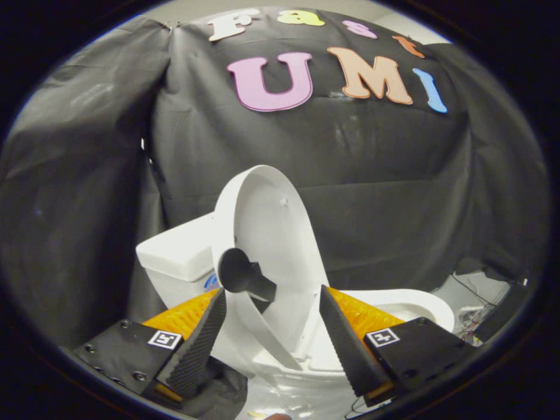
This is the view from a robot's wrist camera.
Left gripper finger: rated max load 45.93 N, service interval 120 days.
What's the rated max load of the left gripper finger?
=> 45.93 N
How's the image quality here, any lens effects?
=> It's a fairly clear fisheye shot with strong distortion and dark corners.
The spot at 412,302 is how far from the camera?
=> 0.371 meters
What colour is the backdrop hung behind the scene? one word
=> Black
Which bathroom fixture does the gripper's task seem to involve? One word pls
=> Toilet
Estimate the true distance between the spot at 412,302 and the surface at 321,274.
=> 0.294 meters
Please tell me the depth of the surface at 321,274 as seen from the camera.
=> 0.506 meters
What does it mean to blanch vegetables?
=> Boil briefly, then chill in ice water
